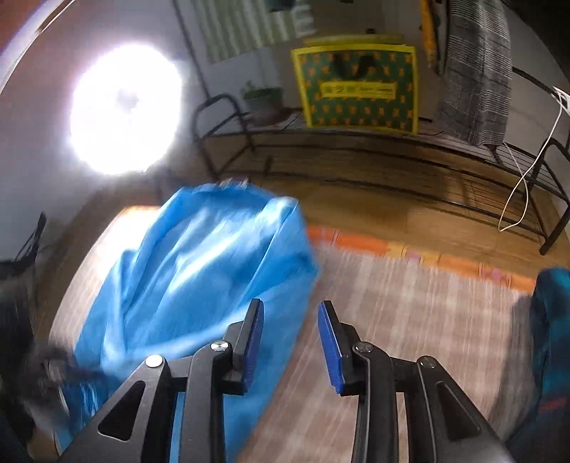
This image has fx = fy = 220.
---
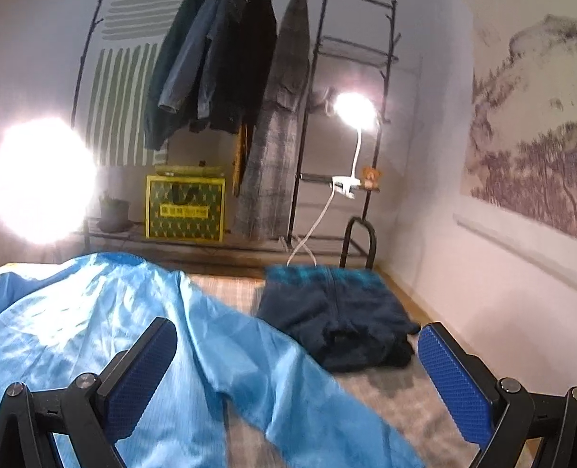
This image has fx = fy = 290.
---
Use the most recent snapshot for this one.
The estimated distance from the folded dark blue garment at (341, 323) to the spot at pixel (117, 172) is 46 inches.
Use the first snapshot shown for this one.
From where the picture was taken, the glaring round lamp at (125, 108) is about 13 inches away.
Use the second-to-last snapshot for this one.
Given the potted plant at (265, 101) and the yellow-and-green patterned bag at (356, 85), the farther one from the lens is the potted plant.
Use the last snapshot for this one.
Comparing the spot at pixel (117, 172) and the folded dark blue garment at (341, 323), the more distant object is the spot at pixel (117, 172).
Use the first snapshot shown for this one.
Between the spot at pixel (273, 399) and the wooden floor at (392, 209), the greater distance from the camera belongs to the wooden floor at (392, 209).
